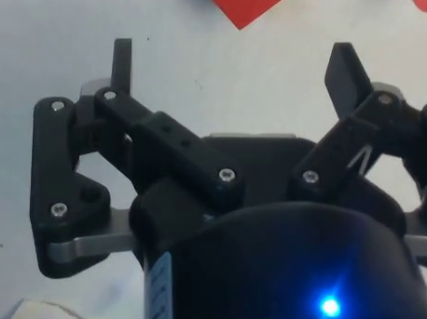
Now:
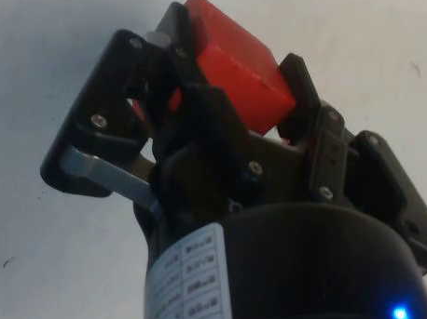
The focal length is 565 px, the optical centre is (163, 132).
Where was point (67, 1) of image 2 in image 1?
out of view
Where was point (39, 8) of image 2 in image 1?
out of view
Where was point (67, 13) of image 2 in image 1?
out of view
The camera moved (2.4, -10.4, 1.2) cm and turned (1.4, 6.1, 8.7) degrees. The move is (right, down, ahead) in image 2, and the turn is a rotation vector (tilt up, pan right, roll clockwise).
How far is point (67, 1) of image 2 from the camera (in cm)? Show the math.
Same point in image 1: out of view, so can't triangulate
Depth ~ 33.6 cm
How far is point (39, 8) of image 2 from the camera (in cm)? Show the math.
Same point in image 1: out of view, so can't triangulate
Depth ~ 33.6 cm
